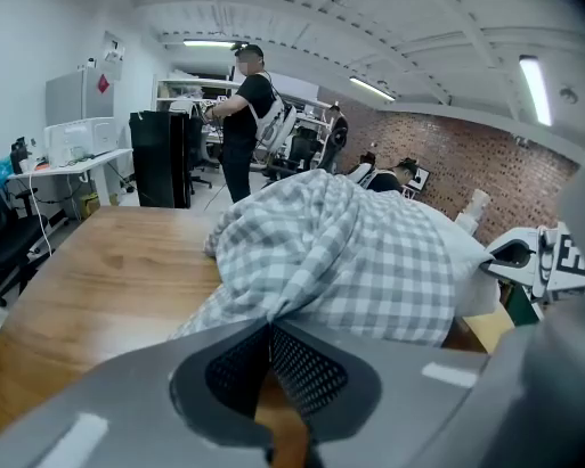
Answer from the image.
shallower of the surface at (183, 121) and the surface at (163, 133): surface at (163, 133)
the surface at (183, 121)–the surface at (308, 118) distance (metres): 2.7
depth to the surface at (404, 108) (metres): 3.3
the surface at (242, 163) z-depth (metres): 1.2
Euclidean the surface at (163, 133)–the surface at (404, 108) (metres): 4.9
closer to camera (the surface at (153, 114) vs the surface at (308, 118)): surface at (153, 114)
estimated depth of the surface at (277, 147) (metres): 1.2
